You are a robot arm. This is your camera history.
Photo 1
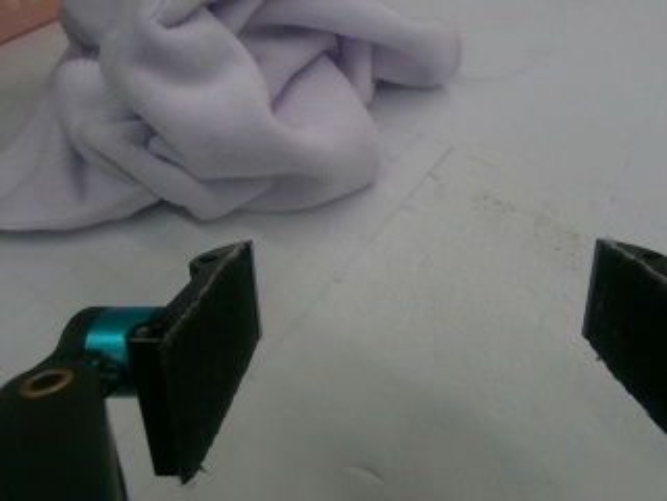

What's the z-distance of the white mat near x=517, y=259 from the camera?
17.2 centimetres
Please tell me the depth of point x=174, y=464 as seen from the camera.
7.1 centimetres
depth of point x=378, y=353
15.6 centimetres
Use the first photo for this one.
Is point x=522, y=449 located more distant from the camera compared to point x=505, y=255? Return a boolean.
false
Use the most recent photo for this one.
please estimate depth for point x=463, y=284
16.8 centimetres
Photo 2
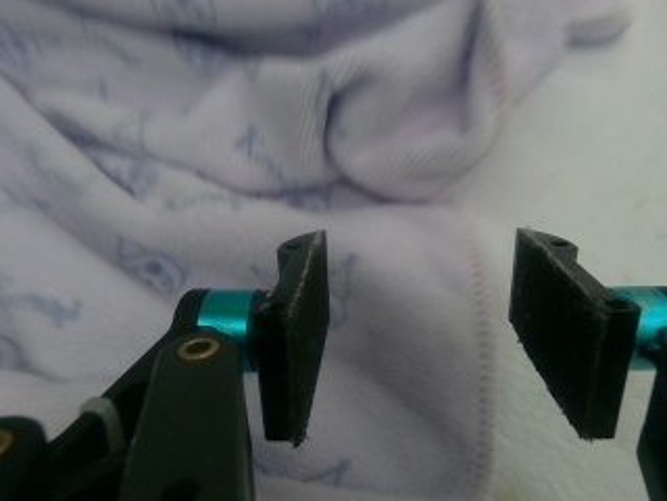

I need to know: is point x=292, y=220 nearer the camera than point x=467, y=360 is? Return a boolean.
false
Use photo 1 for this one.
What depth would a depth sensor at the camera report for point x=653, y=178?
19.0 centimetres
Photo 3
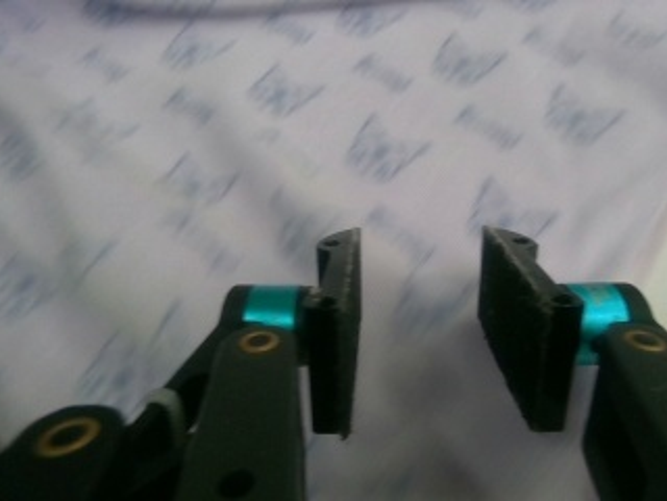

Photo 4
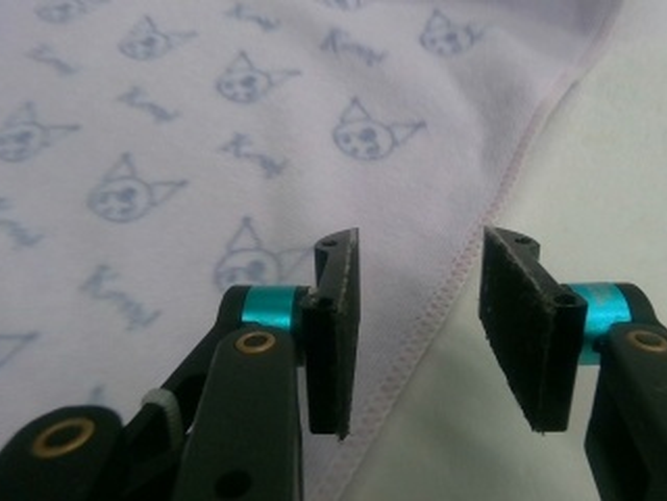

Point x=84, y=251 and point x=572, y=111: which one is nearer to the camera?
point x=84, y=251
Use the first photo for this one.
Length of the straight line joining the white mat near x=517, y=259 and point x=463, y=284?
2.5 centimetres
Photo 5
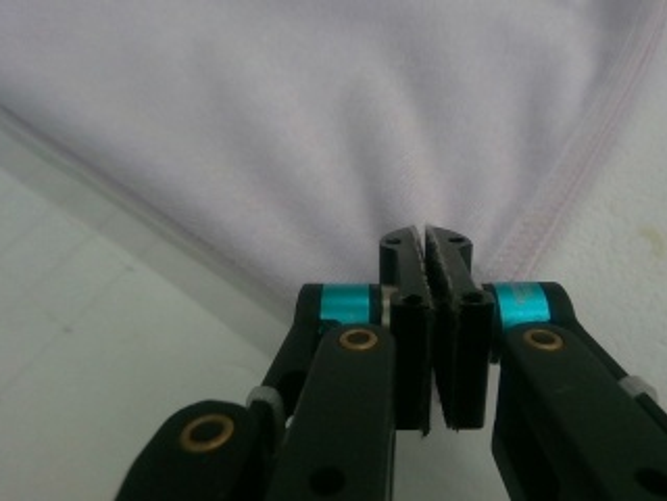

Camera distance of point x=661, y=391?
10.6 centimetres
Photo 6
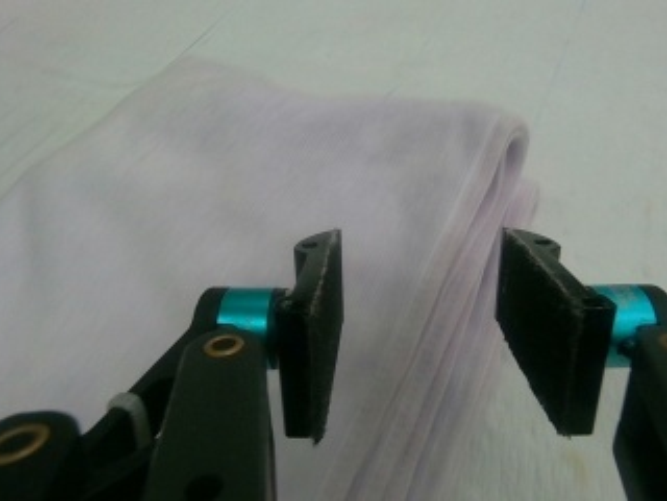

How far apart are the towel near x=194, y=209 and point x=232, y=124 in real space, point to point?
5.5 centimetres
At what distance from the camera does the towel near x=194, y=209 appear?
20.7 centimetres
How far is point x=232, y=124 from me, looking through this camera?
23.5 centimetres
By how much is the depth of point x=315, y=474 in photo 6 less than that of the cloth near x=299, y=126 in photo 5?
2.2 centimetres
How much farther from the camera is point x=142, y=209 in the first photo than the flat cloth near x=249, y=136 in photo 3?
3.4 centimetres
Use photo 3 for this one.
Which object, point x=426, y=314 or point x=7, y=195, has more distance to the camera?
point x=7, y=195
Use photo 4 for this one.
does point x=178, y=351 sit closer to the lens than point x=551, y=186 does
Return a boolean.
true
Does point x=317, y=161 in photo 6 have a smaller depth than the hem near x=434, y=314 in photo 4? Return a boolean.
false
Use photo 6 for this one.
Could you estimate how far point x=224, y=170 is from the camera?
21.8 centimetres
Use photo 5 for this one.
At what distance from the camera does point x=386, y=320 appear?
8.2 centimetres
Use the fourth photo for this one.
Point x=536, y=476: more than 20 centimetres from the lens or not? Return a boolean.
false
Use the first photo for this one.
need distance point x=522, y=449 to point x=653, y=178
14.1 centimetres
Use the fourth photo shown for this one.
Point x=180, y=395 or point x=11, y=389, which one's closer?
point x=180, y=395
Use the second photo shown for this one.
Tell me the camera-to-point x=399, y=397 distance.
11.0 centimetres
